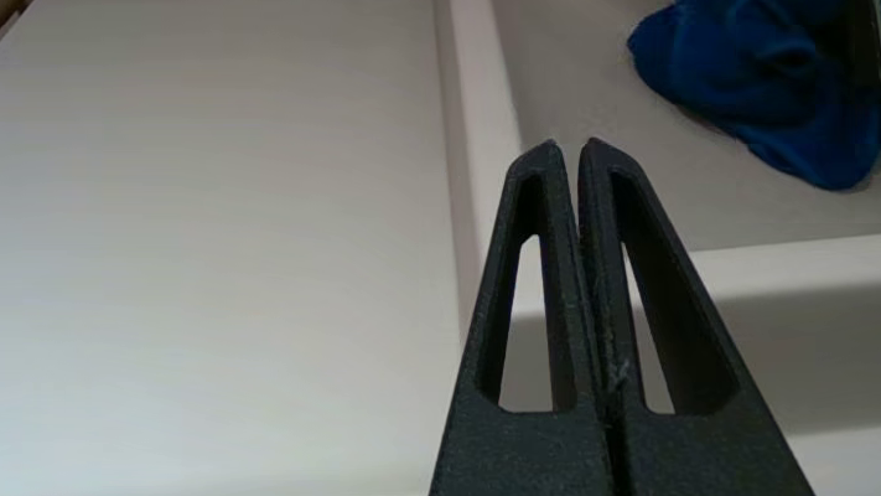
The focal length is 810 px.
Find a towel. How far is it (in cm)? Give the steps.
Location: (758, 56)
Endpoints: (723, 132), (840, 4)
Size in pixels = sqrt((840 - 723)^2 + (132 - 4)^2) = 173 px
Actual size: about 7.9 cm
Distance = focal length * actual size / size in pixels = 810 * 7.9 / 173 = 37.0 cm
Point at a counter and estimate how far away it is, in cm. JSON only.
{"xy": [77, 243], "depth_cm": 28.1}
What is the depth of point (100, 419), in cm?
22.4
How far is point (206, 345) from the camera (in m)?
0.245
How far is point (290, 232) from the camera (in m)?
0.284
